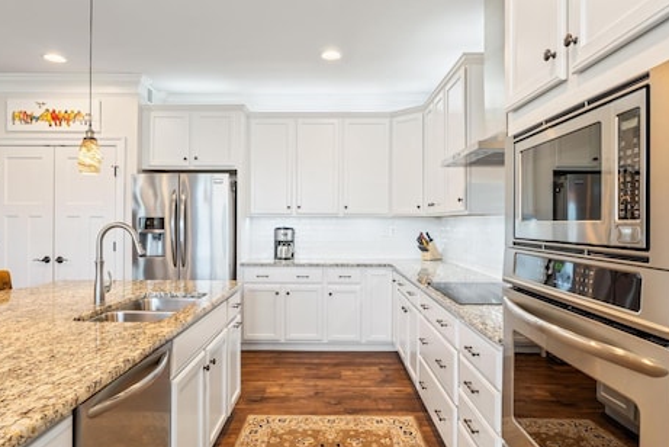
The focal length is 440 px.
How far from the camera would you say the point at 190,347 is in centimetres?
190

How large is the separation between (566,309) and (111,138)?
424cm

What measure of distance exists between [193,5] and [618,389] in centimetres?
297

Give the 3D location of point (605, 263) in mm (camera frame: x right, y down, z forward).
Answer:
(572, 83, 936)

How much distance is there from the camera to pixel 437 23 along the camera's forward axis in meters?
3.07

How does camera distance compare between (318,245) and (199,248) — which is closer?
(199,248)

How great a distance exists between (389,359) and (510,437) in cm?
279

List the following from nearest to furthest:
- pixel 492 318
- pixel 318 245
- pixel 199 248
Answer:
1. pixel 492 318
2. pixel 199 248
3. pixel 318 245

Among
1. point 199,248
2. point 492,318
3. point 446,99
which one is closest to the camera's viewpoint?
point 492,318

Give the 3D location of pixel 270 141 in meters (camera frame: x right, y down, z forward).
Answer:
(-0.67, -0.86, 4.55)

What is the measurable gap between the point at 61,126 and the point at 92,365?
3736 millimetres

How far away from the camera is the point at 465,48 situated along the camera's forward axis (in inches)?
138

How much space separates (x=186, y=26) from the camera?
3098 mm

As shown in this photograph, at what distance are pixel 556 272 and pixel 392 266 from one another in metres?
3.06

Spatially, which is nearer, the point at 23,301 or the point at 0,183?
the point at 23,301

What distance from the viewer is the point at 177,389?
5.75 feet

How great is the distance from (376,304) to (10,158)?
3808mm

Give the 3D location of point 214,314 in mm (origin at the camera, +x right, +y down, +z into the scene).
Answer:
(-630, 471, 2293)

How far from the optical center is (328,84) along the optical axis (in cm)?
446

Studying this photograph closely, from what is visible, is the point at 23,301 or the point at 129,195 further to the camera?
the point at 129,195

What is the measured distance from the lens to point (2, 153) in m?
4.17

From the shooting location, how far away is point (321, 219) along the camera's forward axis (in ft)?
16.0

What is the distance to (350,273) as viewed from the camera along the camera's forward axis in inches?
170
